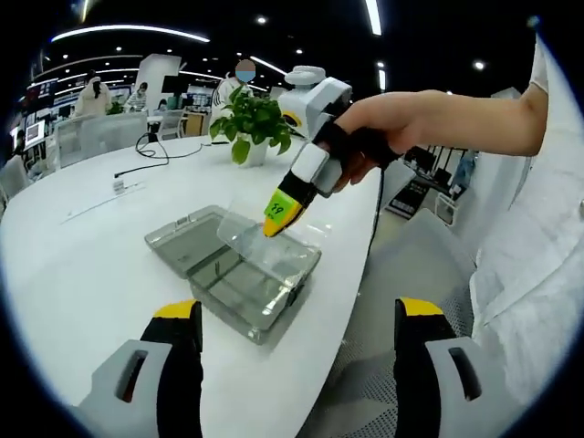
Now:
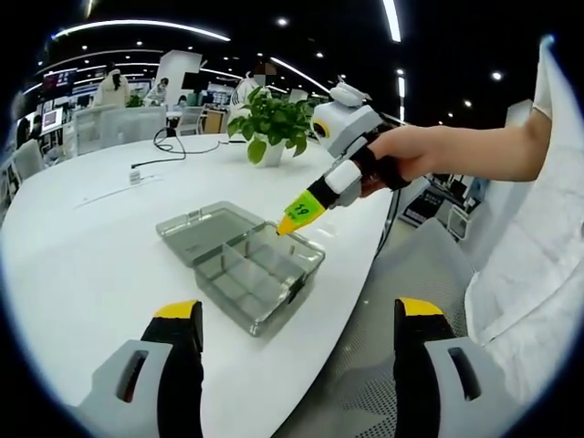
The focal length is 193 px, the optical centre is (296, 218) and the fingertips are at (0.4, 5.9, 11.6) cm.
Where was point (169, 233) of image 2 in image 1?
[158, 243]
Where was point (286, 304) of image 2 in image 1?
[286, 307]
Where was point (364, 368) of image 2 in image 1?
[366, 359]
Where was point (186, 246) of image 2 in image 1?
[178, 256]
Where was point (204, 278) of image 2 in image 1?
[200, 288]
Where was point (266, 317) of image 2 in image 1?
[270, 325]
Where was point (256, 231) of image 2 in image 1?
[248, 234]
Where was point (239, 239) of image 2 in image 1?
[232, 244]
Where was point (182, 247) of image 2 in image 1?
[174, 258]
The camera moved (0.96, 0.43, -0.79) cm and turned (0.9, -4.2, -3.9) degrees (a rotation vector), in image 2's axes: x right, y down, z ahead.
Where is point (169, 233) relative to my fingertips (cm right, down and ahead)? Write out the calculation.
Same point in image 1: (158, 243)
Lens distortion: too large to triangulate
Depth by eye ≈ 26.2 cm
Right of the camera ≈ -20.6 cm
Down from the camera ≈ 2.4 cm
From the fingertips = (right, down, depth) - fingertips = (-20.6, 2.4, 26.2) - (0.4, 5.9, 11.6) = (-21.0, -3.5, 14.6) cm
Is that point where the fingertips would close? no
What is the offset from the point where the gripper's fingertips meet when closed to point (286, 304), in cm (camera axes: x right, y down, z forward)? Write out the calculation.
Same point in image 1: (286, 307)
Lens distortion: small
Corrected for the turn = (286, 307) rotated by (-0.9, 4.2, 3.9) degrees = (294, 310)
Parallax in x = 294 - 286 = 8 px, too small to triangulate
Depth by eye ≈ 21.5 cm
Right of the camera ≈ -1.2 cm
Down from the camera ≈ 10.3 cm
From the fingertips = (right, down, depth) - fingertips = (-1.2, 10.3, 21.5) - (0.4, 5.9, 11.6) = (-1.6, 4.4, 9.9) cm
Is that point where the fingertips would close? no
